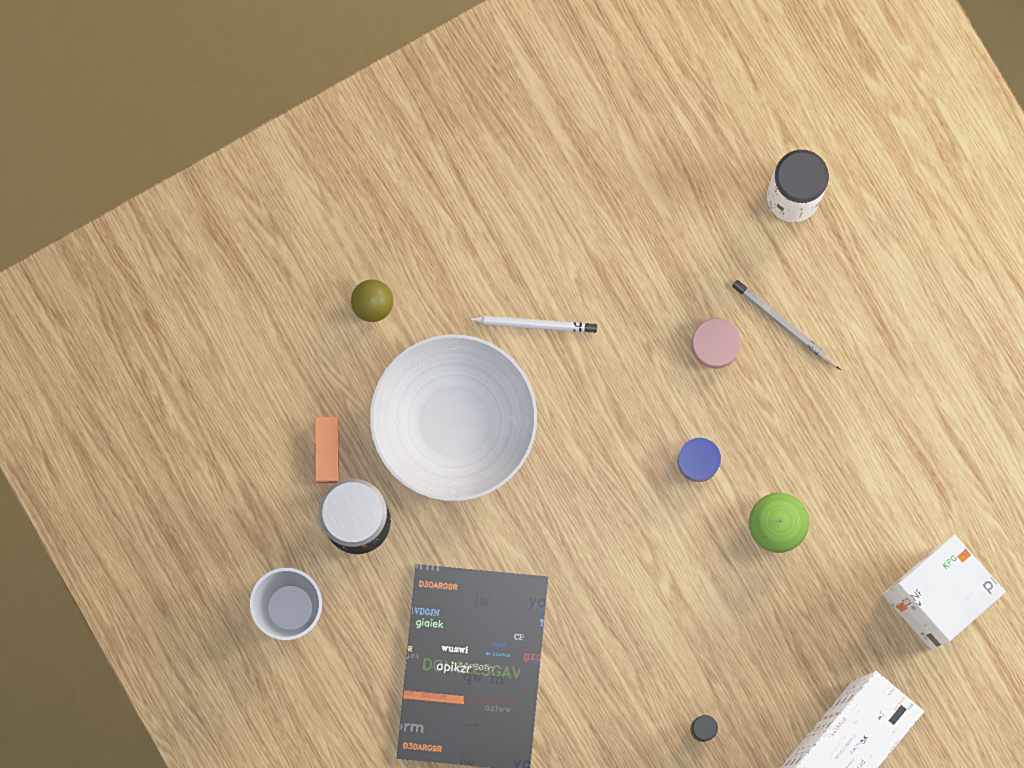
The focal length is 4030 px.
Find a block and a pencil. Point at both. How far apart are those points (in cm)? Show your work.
Block: at (326, 449), depth ≈ 400.0 cm
Pencil: at (783, 323), depth ≈ 402.1 cm
Difference in the image plane ≈ 47.2 cm
Depth difference = 402.1 - 400.0 = 2.1 cm
Straight-line distance = sqrt(difference in the image plane^2 + depth difference^2) = sqrt(47.2^2 + 2.1^2) = 47.2 cm
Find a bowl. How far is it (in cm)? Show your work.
Pixel: (453, 417)
Edges: (370, 418), (536, 418)
Size in pixels = 536 - 370 = 166 px
True size ≈ 16.4 cm
Depth = focal length * true size / size in pixels = 4030 * 16.4 / 166 = 398.1 cm
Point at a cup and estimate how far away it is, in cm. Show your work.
Pixel: (286, 603)
Edges: (250, 604), (321, 604)
Size in pixels = 321 - 250 = 71 px
True size ≈ 7.2 cm
Depth = focal length * true size / size in pixels = 4030 * 7.2 / 71 = 408.7 cm
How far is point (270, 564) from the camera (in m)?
4.006
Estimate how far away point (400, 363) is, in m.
3.989
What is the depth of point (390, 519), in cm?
399.9
